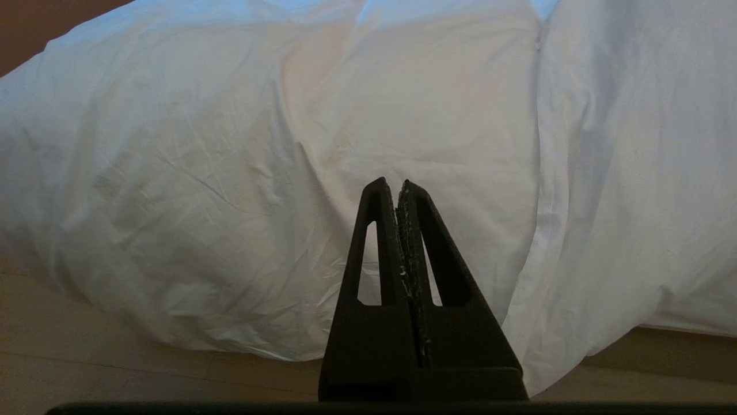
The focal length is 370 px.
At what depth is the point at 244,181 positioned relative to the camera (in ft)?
1.496

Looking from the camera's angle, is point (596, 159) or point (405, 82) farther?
point (405, 82)

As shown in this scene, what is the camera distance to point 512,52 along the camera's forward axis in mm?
494

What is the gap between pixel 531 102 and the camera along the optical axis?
42.9cm

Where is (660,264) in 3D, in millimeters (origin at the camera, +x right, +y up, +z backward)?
(278, -54, -347)

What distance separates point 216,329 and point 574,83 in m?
0.607

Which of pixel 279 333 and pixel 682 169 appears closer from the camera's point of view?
pixel 682 169

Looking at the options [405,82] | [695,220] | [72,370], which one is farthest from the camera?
[72,370]

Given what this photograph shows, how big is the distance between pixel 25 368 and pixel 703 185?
4.063ft

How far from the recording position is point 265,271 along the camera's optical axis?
48.4 centimetres

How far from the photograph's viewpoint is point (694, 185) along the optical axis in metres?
0.346

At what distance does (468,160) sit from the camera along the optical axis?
16.23 inches

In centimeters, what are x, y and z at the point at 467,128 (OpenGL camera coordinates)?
(11.3, 9.1, -42.5)

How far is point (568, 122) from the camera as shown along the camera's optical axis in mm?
405

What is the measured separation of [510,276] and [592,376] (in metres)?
0.534

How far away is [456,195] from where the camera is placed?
40.9 cm

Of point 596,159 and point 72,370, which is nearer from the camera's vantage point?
point 596,159

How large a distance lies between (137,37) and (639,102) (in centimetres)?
64.9

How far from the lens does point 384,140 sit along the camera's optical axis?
1.407 feet

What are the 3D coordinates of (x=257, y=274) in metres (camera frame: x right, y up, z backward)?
(-0.147, -0.087, -0.486)

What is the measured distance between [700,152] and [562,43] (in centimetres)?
22.1

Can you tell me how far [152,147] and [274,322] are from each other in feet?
0.927

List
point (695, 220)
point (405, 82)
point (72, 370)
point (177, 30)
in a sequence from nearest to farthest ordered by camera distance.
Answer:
point (695, 220)
point (405, 82)
point (177, 30)
point (72, 370)
